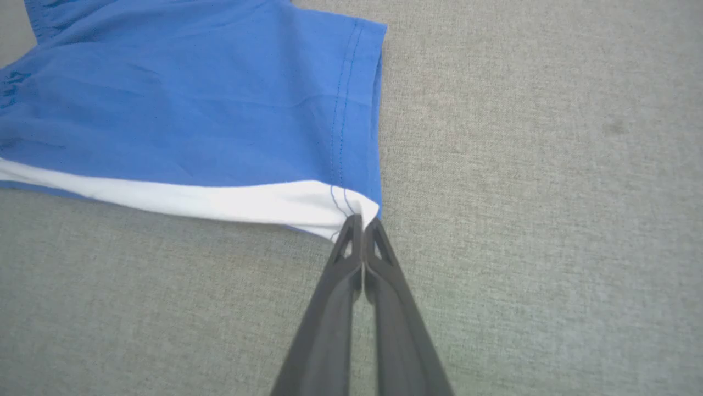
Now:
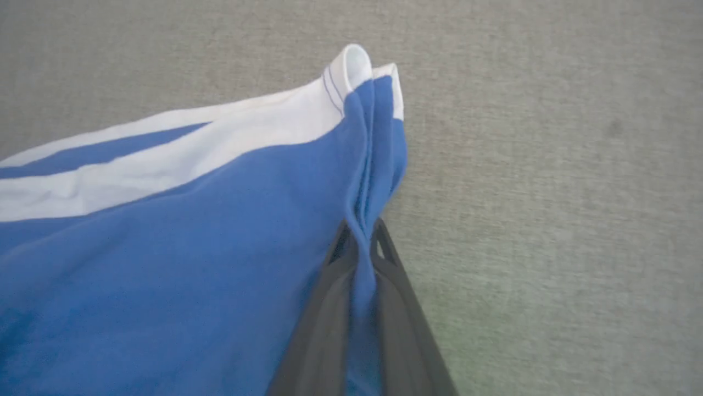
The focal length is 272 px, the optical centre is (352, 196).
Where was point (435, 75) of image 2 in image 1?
out of view
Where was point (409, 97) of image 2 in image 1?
out of view
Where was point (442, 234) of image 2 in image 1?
[459, 33]
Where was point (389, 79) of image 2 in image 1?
out of view
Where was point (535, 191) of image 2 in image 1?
[513, 16]
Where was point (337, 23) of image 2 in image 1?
out of view
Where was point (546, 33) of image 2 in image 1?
out of view
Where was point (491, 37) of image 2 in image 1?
out of view
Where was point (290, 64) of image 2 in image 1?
out of view
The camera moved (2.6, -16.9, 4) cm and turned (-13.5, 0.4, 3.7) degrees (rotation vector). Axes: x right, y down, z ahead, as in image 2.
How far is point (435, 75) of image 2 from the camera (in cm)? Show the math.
Same point in image 1: out of view, so can't triangulate
Depth by eye ≈ 12.4 cm
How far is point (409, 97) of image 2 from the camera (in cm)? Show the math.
Same point in image 1: out of view, so can't triangulate
Depth by eye ≈ 12.3 cm
